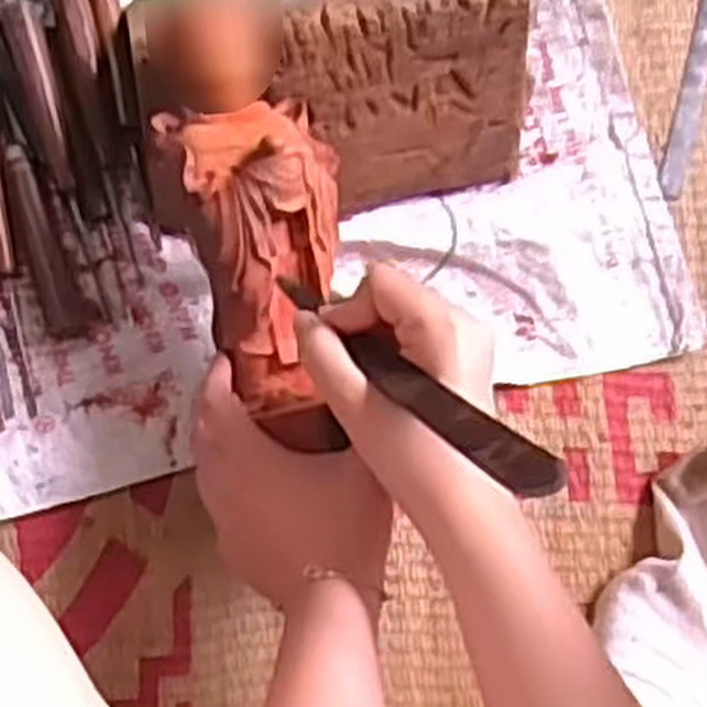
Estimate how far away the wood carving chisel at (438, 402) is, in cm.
45.5
